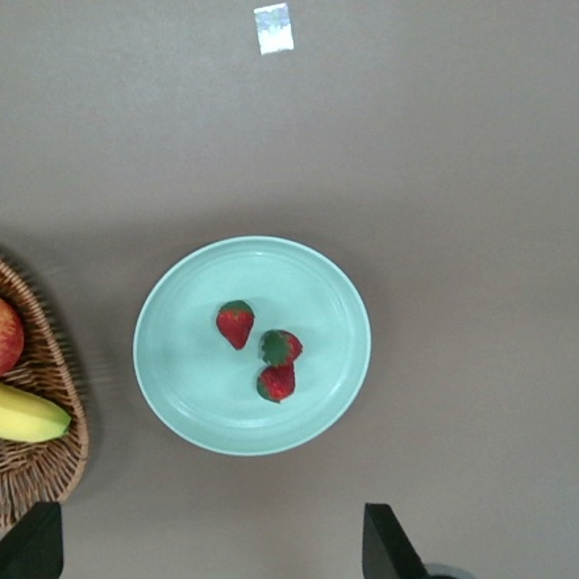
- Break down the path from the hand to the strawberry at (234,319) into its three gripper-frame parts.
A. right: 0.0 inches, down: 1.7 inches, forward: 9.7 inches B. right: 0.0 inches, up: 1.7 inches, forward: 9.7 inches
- B. right: 0.0 inches, up: 1.7 inches, forward: 9.7 inches
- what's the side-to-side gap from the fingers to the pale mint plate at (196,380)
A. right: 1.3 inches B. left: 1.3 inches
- B. left: 1.3 inches
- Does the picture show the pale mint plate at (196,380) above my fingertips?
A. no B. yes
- B. yes
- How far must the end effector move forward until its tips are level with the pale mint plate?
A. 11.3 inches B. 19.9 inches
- A. 11.3 inches
